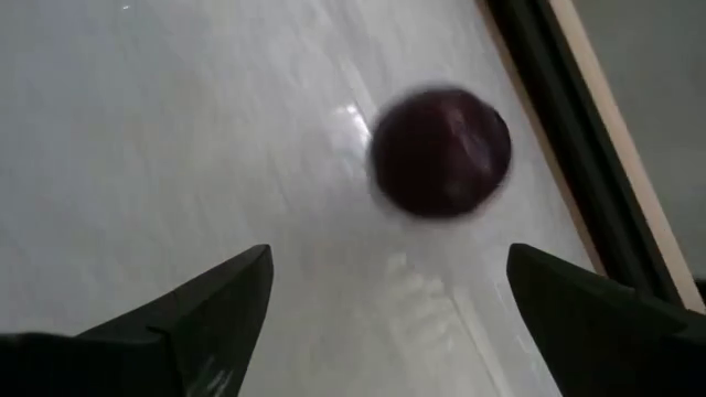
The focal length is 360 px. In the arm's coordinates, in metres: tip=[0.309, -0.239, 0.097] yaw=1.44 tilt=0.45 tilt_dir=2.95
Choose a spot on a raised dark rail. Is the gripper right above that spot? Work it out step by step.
Raised dark rail: at (574, 143)
Going straight down, the gripper lands at: (369, 250)
Gap right in the image ≈ 0.124 m
Gap up in the image ≈ 0.066 m
Image right, in the arm's axes = (cos(yaw), sin(yaw)) = (cos(1.44), sin(1.44)) = (0.130, 0.991)
Image up, in the arm's axes = (-sin(yaw), cos(yaw)) = (-0.991, 0.130)
Move = gap right · image right + gap up · image up = 0.124 · (0.130, 0.991) + 0.066 · (-0.991, 0.130) = (-0.049, 0.131) m
Target = tip + move = (0.309, -0.239) + (-0.049, 0.131) = (0.260, -0.108) m
Distance to move = √((-0.049)² + 0.131²) = 0.140 m
Lined up (within 0.02 m)? 0.140 ≥ 0.02, so no
